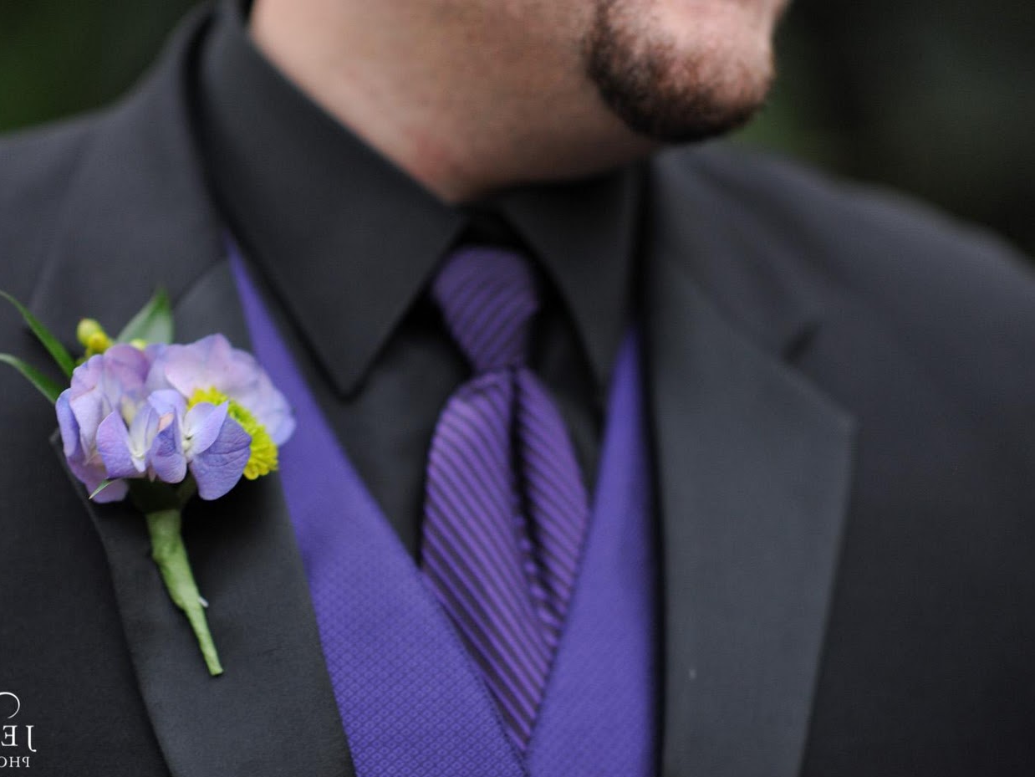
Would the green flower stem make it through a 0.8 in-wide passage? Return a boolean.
true
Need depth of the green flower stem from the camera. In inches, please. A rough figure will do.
23 in
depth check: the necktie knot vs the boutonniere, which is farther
the necktie knot
